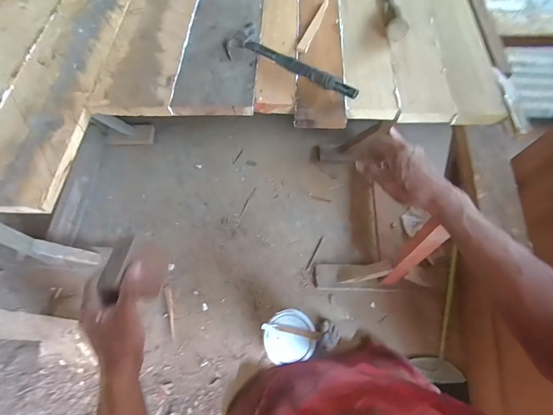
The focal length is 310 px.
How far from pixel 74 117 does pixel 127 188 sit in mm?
1015

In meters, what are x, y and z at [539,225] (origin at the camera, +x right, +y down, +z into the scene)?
(0.845, 0.059, 1.006)

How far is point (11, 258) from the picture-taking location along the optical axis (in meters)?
1.56

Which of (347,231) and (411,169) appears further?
(347,231)

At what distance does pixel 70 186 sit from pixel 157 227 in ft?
1.53

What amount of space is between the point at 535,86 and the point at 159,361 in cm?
245.9

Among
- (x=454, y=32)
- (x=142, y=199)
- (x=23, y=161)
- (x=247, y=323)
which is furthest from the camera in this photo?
(x=142, y=199)

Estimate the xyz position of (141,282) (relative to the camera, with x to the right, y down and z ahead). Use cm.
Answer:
(-18.6, 10.2, 43.1)

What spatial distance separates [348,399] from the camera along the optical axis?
38.6 cm

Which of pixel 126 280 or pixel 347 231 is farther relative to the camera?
pixel 347 231

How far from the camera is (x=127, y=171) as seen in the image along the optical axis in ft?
5.42

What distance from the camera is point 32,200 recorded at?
0.59 meters

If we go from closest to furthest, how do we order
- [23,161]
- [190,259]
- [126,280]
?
[126,280]
[23,161]
[190,259]

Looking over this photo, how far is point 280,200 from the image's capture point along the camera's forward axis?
5.226 feet

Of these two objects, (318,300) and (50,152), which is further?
(318,300)

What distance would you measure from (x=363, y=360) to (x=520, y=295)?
292 mm

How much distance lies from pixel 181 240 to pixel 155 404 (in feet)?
2.18

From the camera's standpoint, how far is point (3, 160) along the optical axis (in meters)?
0.63

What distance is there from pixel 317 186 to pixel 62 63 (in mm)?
1167

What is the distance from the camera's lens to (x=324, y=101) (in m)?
0.66

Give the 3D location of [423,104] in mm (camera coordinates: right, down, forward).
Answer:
(317, -222, 673)

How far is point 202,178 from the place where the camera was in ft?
5.39

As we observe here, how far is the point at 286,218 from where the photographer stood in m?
1.55
